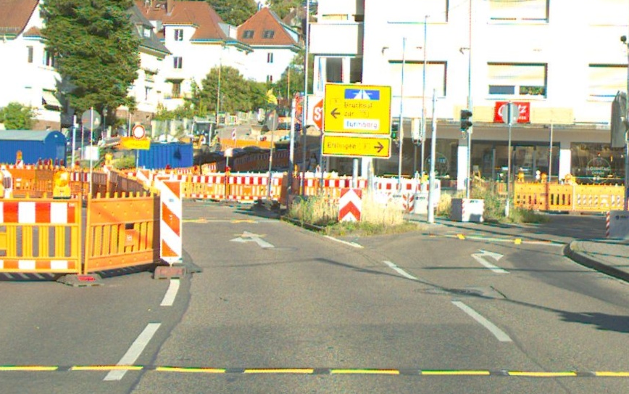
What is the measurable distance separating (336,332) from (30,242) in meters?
13.0

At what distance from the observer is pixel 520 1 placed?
4833cm

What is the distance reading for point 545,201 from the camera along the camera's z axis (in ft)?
137

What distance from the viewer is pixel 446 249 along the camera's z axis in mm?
22381

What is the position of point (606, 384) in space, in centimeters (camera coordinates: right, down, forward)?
(213, 130, 842)

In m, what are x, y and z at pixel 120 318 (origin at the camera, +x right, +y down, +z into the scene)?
(-1.94, 1.15, 11.95)

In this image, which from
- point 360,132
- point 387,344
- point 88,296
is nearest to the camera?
point 387,344

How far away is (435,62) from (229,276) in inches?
1329

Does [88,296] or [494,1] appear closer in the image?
[88,296]

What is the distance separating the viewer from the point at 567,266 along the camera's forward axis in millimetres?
19297

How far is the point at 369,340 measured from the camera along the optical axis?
10.4 m

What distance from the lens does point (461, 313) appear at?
12.4 metres

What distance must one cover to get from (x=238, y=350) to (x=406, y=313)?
2.80 metres

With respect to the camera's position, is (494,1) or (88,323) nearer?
(88,323)

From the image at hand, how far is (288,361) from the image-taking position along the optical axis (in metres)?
9.40

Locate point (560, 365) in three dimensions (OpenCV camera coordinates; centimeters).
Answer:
(197, 129, 933)

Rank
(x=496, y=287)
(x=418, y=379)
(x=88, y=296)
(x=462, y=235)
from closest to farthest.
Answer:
(x=418, y=379) → (x=88, y=296) → (x=496, y=287) → (x=462, y=235)

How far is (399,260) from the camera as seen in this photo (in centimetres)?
1985

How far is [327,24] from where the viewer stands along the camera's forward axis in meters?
50.7

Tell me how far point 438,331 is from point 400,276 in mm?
5749

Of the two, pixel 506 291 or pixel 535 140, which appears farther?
pixel 535 140

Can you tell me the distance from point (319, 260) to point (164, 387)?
11.1 m

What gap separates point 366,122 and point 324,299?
1582cm
